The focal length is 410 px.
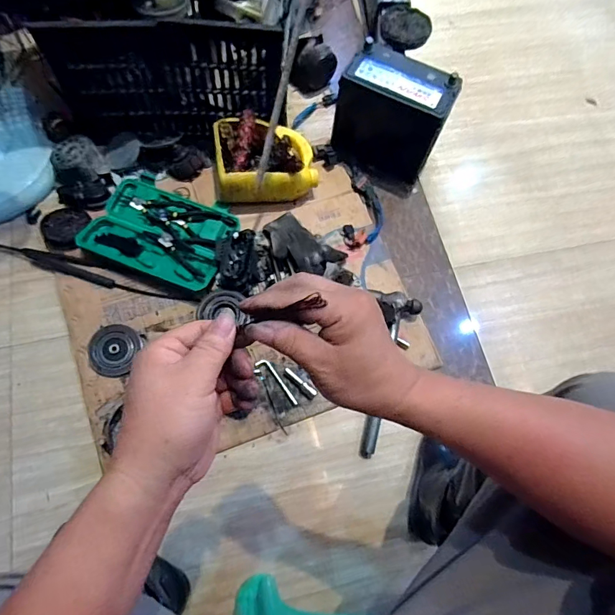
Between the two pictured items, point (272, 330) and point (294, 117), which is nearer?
point (272, 330)

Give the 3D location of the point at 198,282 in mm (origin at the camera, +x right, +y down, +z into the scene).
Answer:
(-226, -49, 846)

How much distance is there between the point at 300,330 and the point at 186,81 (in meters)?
0.832

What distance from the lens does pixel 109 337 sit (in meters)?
0.817

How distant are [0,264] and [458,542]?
1.003 m

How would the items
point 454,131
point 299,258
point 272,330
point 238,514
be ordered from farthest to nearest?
point 454,131, point 299,258, point 238,514, point 272,330

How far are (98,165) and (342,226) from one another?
573 millimetres

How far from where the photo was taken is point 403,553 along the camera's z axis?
27.44 inches

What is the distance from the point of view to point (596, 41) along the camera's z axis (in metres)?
1.258

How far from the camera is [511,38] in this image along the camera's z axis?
1.234 meters

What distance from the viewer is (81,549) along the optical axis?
21.7cm

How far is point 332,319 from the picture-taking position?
0.275 meters

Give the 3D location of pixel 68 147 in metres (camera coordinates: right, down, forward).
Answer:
(-0.542, -0.358, 0.935)

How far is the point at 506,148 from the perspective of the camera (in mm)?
1045

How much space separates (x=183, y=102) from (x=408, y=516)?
3.234 ft

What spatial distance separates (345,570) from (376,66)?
989 mm

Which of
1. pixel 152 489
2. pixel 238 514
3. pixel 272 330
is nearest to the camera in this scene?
pixel 152 489

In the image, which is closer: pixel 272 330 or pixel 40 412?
pixel 272 330

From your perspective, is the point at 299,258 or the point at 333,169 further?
the point at 333,169

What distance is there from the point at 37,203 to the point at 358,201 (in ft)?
2.439

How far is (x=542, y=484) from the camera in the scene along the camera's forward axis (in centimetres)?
27.5

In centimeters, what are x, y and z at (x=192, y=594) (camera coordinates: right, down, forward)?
(-19.6, 48.9, 65.7)

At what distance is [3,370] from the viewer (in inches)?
30.79
